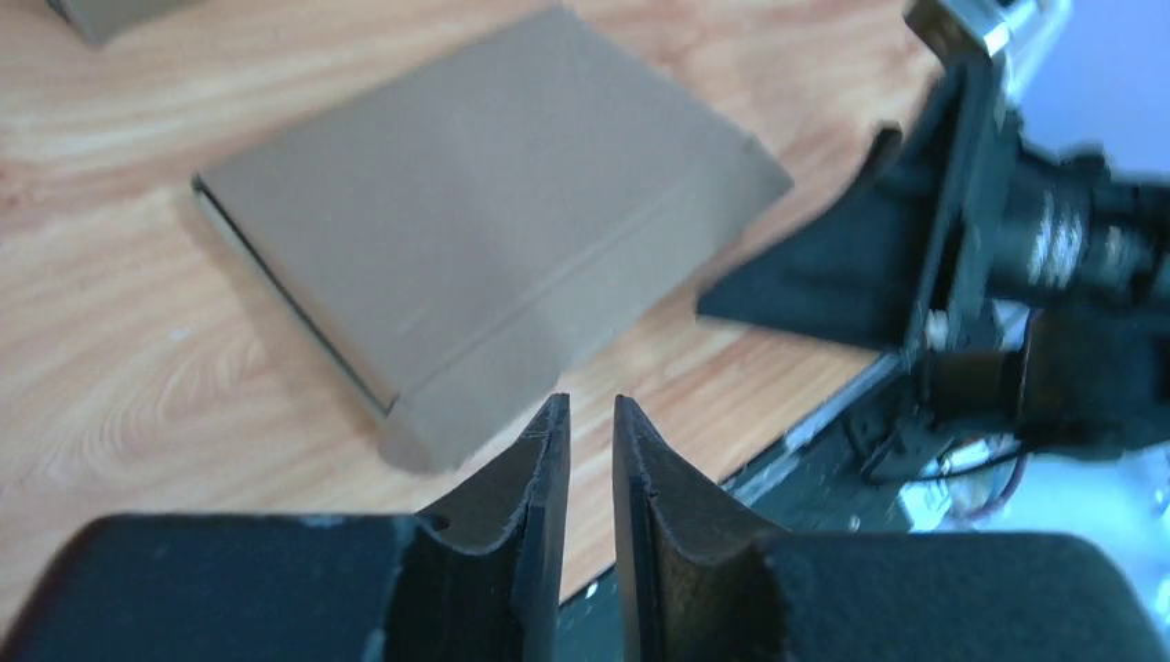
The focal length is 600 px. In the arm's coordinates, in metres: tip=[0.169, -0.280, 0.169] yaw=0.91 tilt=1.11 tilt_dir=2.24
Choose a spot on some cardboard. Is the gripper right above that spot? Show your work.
Cardboard: at (476, 217)
Where the gripper would land: (507, 413)
Error right in the image ~ -0.011 m
Error up in the image ~ 0.075 m
Image right, in the arm's axes = (cos(yaw), sin(yaw)) = (cos(0.91), sin(0.91)) = (0.614, 0.790)
Image up, in the arm's axes = (-sin(yaw), cos(yaw)) = (-0.790, 0.614)
Move = error right * image right + error up * image up = -0.011 * (0.614, 0.790) + 0.075 * (-0.790, 0.614) = (-0.066, 0.037) m
Goal = tip + move = (0.169, -0.280) + (-0.066, 0.037) = (0.103, -0.243) m
Distance to move = sqrt((-0.066)**2 + 0.037**2) = 0.076 m
Lined up (within 0.02 m)? 0.076 >= 0.02, so no
